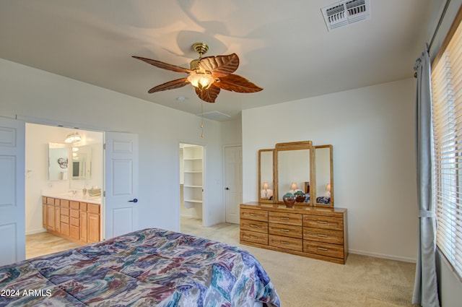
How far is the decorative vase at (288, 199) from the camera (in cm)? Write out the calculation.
Edges: (289, 192), (289, 207)
Actual size: about 26.7 cm
Apparent size = 207 - 192 = 15 px
Focal length: about 230 px
Distance = focal length * actual size / apparent size = 230 * 26.7 / 15 = 409.4 cm
